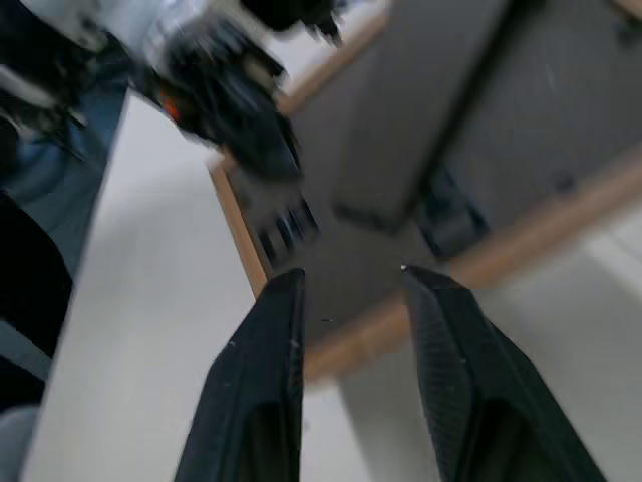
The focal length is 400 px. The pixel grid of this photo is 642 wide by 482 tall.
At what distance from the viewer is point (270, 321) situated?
0.239ft

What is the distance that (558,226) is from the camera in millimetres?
125

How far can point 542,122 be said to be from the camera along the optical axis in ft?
0.445

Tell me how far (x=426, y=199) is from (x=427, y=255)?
2.2cm

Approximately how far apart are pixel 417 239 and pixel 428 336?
0.251ft

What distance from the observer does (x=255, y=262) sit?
0.635 feet

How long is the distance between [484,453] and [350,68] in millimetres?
171

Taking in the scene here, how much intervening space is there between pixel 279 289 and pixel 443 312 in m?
0.033

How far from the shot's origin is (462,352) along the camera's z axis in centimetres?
6.3

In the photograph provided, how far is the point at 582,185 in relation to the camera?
0.123 m

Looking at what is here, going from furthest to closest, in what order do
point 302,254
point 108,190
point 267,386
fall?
point 108,190, point 302,254, point 267,386

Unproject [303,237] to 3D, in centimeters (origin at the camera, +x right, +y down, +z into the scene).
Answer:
(-0.6, -0.1, 18.0)

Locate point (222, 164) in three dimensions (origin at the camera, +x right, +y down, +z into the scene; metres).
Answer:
(-0.051, -0.042, 0.215)

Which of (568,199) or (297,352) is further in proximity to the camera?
(568,199)

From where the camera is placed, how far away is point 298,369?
0.231 feet

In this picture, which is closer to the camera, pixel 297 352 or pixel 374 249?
pixel 297 352

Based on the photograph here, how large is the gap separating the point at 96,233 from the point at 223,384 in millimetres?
374

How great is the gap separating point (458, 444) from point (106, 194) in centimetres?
43.4

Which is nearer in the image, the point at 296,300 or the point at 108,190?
the point at 296,300

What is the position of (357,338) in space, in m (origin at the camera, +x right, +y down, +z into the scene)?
(0.016, 0.037, 0.149)

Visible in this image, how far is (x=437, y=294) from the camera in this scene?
0.077 metres

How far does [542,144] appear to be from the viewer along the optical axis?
13.4cm

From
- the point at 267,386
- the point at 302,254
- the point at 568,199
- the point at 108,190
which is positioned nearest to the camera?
the point at 267,386
